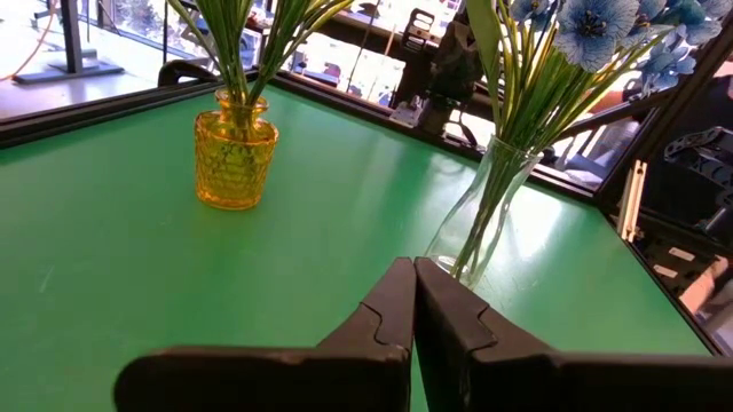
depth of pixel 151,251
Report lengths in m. 0.278 m
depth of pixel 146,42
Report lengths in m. 3.487 m
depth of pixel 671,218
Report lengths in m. 0.717 m
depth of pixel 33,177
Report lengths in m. 0.305 m
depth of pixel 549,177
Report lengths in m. 0.724 m
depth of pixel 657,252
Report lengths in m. 0.710 m
